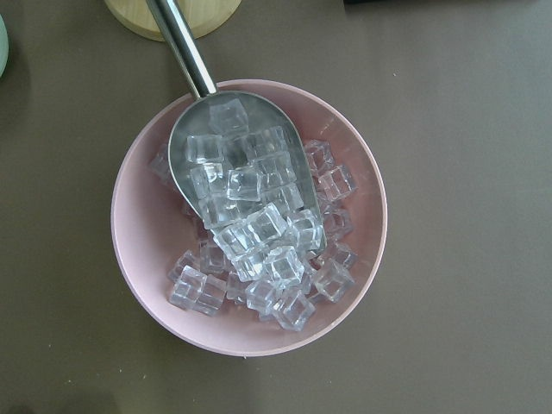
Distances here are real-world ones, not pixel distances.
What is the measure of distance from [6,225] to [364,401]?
38.4 cm

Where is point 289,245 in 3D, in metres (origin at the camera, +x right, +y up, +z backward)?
(0.009, -0.029, -0.293)

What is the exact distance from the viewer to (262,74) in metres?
0.39

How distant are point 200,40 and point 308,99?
166 millimetres

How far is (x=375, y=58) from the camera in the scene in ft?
1.25

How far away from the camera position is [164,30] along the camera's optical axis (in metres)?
0.26

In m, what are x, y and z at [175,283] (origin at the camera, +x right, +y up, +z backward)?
(-0.083, -0.063, -0.324)

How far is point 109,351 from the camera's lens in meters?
0.38

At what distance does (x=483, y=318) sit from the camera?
1.222 feet

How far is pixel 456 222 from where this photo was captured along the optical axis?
376 mm

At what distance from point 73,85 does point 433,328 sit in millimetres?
417

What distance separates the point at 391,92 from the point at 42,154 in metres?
0.34

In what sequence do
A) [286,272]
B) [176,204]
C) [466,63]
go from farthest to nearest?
[466,63]
[176,204]
[286,272]

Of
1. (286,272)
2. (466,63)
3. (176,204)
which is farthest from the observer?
(466,63)

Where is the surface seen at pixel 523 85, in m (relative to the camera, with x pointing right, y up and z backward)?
(0.235, 0.114, -0.378)

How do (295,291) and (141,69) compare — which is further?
(141,69)

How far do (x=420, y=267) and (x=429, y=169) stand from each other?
0.306 feet

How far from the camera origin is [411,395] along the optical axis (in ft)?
1.22

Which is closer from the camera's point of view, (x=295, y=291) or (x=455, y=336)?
(x=295, y=291)

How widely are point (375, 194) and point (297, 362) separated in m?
0.18

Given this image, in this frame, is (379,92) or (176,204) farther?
(379,92)

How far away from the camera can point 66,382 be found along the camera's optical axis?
38.2 centimetres

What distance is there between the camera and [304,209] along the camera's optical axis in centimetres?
28.9
